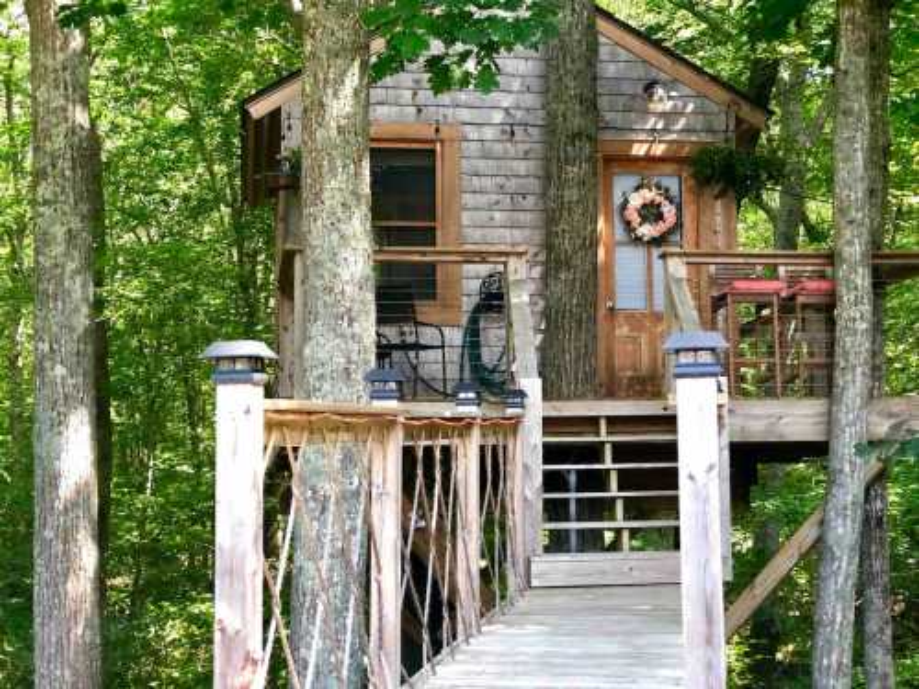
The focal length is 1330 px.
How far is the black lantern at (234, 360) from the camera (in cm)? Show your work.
Edge pixels: (201, 356), (276, 353)
Actual span ≈ 17.5 cm
Span in the image = √((276 - 201)² + (356 - 353)²) = 75 px
Depth = focal length × actual span / span in the image = 1330 × 17.5 / 75 = 310.3 cm
